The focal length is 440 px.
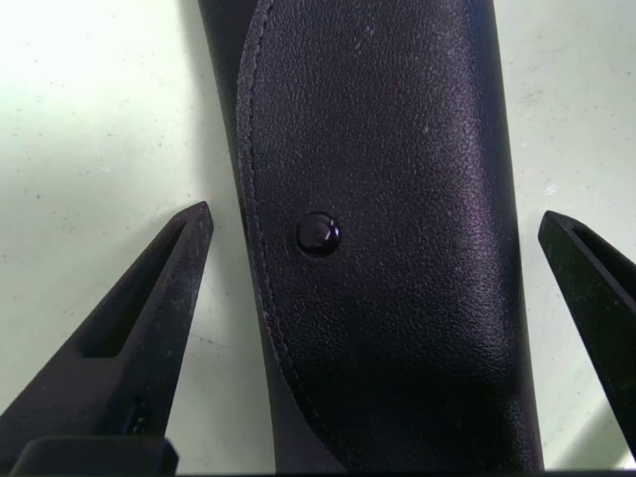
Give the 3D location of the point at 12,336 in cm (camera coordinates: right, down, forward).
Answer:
(-8.6, 2.7, 12.7)

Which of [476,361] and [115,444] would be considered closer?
[115,444]

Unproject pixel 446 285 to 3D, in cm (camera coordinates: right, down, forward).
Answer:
(2.8, 1.0, 9.3)

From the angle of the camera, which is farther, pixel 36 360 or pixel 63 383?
pixel 36 360

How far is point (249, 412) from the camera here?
5.23 inches

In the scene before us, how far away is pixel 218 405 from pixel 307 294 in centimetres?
5.8

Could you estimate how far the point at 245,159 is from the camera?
9.7 cm

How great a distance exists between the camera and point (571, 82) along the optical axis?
13.1 centimetres

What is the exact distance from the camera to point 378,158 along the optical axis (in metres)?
0.092

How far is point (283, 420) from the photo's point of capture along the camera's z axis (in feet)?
0.370

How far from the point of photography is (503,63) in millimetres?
129

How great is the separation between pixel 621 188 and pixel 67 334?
0.174m

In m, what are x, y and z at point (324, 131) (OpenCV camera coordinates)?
(0.002, -0.023, 0.094)

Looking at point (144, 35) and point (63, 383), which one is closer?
point (63, 383)

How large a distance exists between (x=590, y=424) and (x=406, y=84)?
0.419 ft

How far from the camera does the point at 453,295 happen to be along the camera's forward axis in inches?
3.65

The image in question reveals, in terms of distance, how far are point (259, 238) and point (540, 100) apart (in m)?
0.097

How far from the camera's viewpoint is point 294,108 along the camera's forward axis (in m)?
0.094

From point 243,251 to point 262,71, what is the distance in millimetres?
53

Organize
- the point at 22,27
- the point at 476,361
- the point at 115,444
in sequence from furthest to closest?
the point at 22,27
the point at 476,361
the point at 115,444

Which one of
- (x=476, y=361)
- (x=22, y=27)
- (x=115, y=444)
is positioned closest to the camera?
(x=115, y=444)

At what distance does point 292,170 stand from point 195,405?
80mm

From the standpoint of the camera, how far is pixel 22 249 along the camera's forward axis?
126 mm
